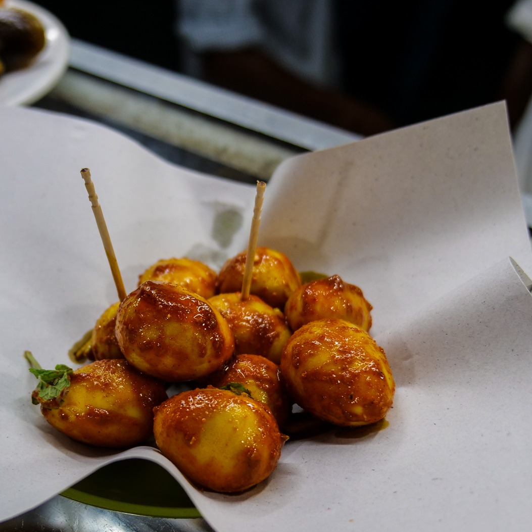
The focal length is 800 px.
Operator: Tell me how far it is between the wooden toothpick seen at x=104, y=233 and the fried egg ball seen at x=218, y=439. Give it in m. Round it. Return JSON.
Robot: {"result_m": 0.07}
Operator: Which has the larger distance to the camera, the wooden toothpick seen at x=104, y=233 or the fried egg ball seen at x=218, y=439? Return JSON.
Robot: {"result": "wooden toothpick"}
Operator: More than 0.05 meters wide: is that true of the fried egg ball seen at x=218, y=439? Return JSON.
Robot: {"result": false}
